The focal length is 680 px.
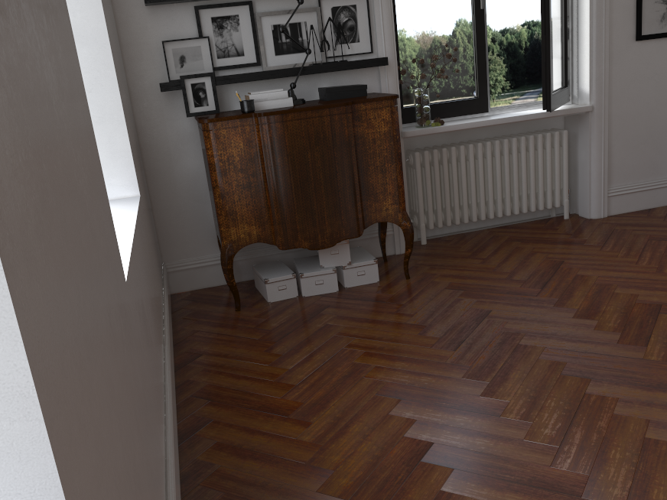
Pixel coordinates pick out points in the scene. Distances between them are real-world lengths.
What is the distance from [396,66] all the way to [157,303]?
2.50m

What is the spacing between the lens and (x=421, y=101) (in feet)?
16.3

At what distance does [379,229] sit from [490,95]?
173 inches

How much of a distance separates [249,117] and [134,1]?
3.71 feet

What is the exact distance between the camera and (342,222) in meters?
4.25

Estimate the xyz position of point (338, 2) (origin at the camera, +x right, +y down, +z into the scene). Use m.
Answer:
(0.03, -1.65, 4.58)

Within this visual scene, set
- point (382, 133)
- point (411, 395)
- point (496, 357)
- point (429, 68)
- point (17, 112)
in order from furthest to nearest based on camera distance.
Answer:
point (429, 68) → point (382, 133) → point (496, 357) → point (411, 395) → point (17, 112)

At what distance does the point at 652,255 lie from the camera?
445 centimetres

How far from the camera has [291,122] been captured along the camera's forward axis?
13.2 ft

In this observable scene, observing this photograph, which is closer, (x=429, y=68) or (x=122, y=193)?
(x=122, y=193)

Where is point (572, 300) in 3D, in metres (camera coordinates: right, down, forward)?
(1.36, 0.29, 3.85)

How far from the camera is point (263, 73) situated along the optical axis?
175 inches

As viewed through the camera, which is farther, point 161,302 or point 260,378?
point 161,302

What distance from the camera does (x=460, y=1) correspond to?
5097mm

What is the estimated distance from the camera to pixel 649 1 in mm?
5141

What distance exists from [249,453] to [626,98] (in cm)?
421

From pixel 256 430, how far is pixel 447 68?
3.39 metres

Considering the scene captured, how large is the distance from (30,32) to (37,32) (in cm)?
7

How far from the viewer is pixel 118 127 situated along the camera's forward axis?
351 cm

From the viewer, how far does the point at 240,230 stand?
4.17 m

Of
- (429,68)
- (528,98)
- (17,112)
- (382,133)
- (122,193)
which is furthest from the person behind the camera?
(528,98)

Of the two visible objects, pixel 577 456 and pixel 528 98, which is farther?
pixel 528 98

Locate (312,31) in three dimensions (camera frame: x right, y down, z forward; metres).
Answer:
(-0.14, -1.44, 4.54)
